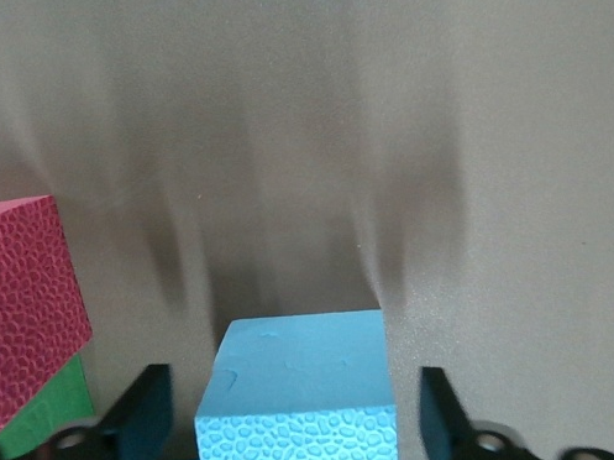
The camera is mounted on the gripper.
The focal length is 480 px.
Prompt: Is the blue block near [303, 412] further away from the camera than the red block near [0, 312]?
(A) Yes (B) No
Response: (B) No

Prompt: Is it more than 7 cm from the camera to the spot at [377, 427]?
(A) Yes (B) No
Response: (A) Yes

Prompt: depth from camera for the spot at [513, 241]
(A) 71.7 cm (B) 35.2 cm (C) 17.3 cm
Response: (C) 17.3 cm

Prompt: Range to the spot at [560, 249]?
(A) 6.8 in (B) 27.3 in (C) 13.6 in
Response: (A) 6.8 in

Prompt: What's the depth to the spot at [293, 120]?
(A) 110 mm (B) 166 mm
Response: (B) 166 mm

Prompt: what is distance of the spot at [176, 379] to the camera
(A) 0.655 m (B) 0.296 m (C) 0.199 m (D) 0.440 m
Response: (C) 0.199 m

